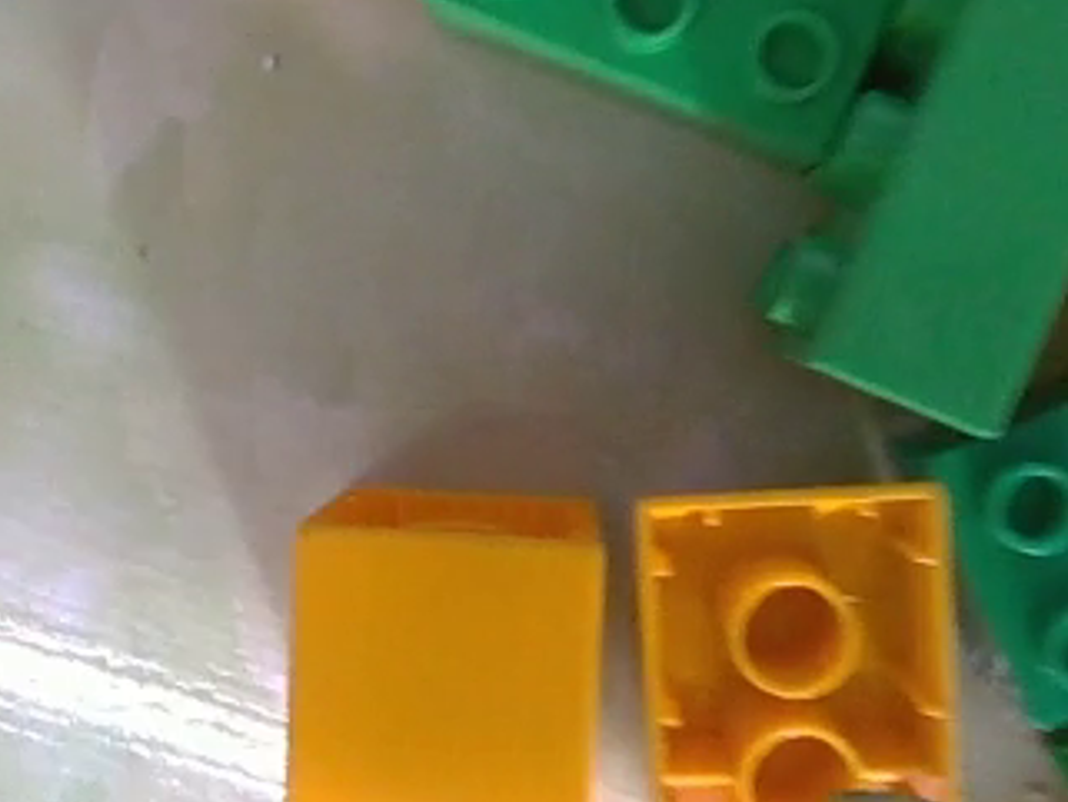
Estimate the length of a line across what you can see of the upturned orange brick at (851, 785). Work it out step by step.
Actual size ≈ 3.1 cm
Opposite edges: (659, 798), (958, 778)
Size in the image = √((958 - 659)² + (798 - 778)²) = 300 px
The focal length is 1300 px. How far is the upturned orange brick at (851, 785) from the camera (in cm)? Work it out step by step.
Depth = focal length · actual size / size in the image = 1300 · 3.1 / 300 = 13.4 cm
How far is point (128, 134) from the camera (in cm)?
16.6
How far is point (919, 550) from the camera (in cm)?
13.6
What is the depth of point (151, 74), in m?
0.166
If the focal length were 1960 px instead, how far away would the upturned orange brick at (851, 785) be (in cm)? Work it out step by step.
Depth = focal length · actual size / size in the image = 1960 · 3.1 / 300 = 20.3 cm
